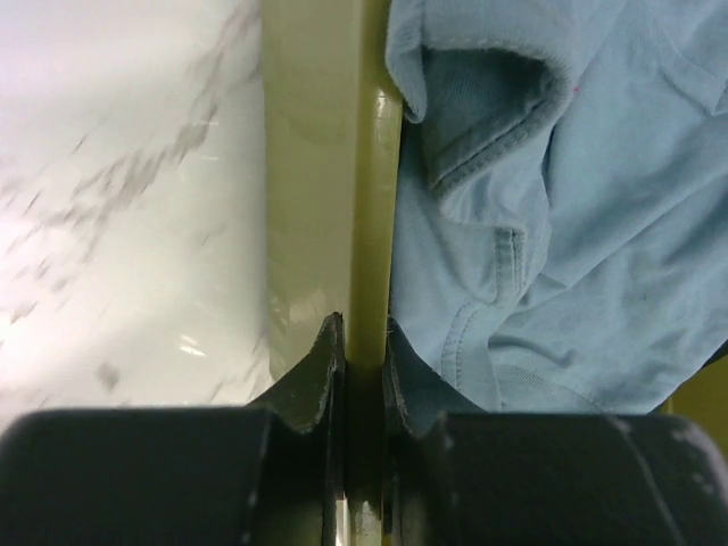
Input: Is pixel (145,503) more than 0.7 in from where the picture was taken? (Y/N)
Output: Y
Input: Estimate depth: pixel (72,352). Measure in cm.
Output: 20.2 cm or so.
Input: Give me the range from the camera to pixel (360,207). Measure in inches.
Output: Estimated at 3.9 in.
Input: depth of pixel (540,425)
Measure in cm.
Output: It's roughly 3.3 cm from the lens.
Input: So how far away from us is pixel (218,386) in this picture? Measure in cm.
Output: 25.8 cm or so.
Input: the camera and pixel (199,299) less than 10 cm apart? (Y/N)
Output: N
